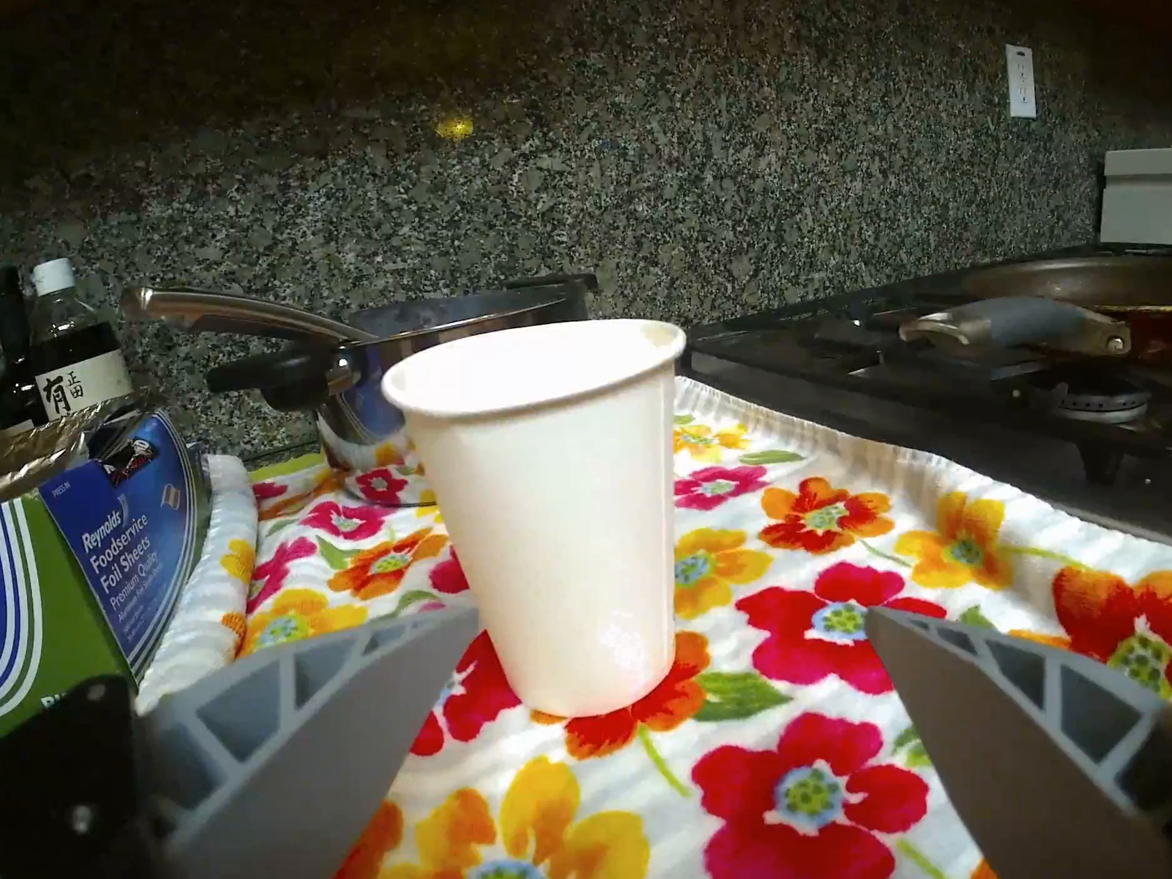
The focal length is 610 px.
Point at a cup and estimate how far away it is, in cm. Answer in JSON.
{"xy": [540, 429], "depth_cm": 13.6}
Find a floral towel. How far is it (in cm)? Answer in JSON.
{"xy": [728, 868], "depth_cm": 13.0}
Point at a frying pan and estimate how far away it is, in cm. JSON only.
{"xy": [1146, 309], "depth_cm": 29.4}
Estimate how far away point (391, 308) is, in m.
0.356
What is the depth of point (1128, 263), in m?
0.444
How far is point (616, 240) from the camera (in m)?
0.639
